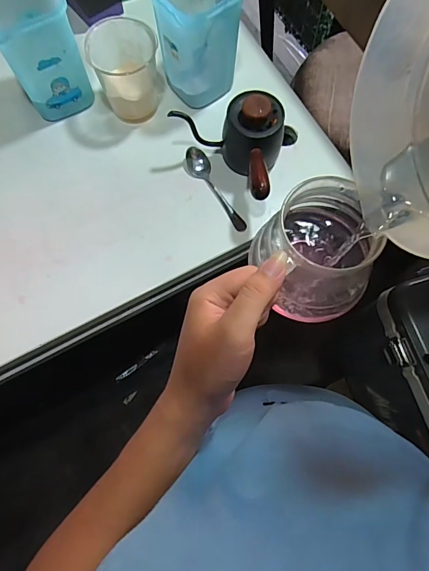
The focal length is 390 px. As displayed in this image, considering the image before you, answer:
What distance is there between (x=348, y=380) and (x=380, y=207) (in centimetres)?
68.9

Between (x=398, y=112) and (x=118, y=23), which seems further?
(x=118, y=23)

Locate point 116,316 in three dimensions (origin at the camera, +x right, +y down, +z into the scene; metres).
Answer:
(-0.130, 0.041, 0.517)

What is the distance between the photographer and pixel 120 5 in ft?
1.99

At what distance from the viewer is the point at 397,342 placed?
620 millimetres

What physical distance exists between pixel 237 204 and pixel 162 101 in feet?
0.64

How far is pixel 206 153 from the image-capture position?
1.783 feet

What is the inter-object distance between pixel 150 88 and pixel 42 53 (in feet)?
0.44

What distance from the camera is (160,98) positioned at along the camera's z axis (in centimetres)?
56.9

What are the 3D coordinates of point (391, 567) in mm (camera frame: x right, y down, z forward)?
(85, 135, 188)

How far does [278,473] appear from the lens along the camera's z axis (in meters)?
0.27

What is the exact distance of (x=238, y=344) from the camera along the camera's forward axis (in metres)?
0.25

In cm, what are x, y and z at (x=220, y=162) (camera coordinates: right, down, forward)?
(0.9, -17.3, 54.7)

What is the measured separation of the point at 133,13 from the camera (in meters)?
0.63

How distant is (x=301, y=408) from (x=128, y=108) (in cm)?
43.8

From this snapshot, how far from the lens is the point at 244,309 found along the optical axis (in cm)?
25.3

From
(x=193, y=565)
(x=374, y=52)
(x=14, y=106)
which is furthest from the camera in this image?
(x=14, y=106)

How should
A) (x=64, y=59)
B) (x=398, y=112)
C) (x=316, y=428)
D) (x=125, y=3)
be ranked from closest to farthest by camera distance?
(x=398, y=112) → (x=316, y=428) → (x=64, y=59) → (x=125, y=3)

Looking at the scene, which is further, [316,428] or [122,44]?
[122,44]

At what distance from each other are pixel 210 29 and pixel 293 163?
0.20m

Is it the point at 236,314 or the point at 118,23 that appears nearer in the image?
the point at 236,314

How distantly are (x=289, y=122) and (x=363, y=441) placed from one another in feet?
1.47

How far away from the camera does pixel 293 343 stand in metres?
1.38
